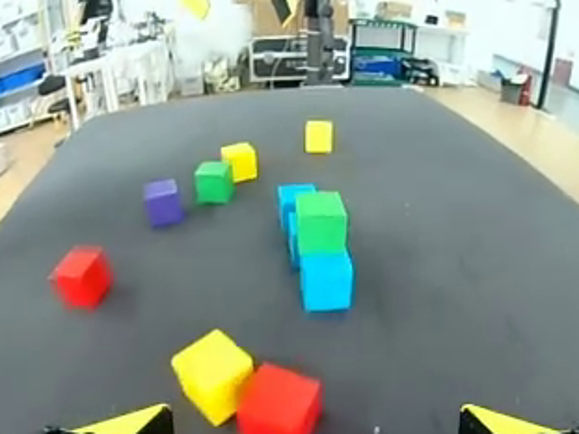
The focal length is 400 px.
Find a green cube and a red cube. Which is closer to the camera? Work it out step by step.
Green cube: at (321, 211), depth ~ 23.6 cm
Red cube: at (283, 399), depth ~ 16.7 cm
Comparison: 16.7 < 23.6
Closer to the camera: red cube
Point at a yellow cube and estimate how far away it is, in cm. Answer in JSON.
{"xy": [213, 369], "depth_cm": 17.7}
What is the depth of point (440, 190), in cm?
39.2
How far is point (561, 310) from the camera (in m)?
0.26
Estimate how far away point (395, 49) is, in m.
3.92
